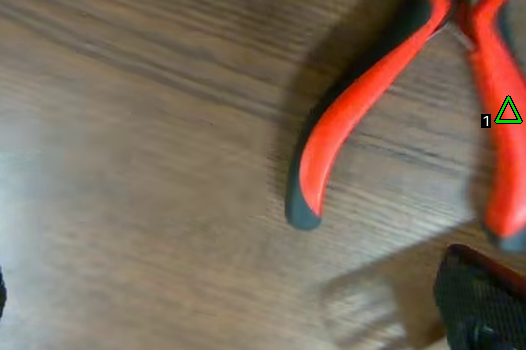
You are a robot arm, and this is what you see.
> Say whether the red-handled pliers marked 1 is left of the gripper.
nope
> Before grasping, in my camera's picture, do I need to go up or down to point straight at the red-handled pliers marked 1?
up
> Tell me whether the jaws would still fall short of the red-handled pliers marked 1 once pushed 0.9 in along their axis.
yep
